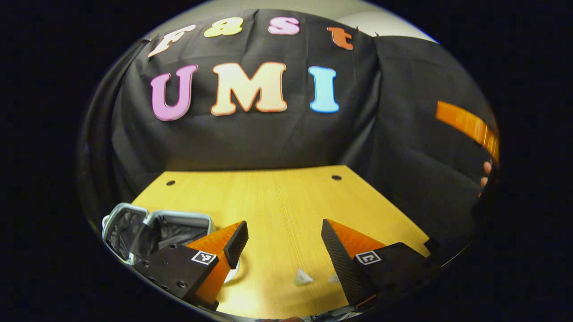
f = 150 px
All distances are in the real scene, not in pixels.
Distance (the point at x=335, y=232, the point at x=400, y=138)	79 cm
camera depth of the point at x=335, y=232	11 cm
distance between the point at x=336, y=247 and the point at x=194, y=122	73 cm
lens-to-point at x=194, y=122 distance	56 cm
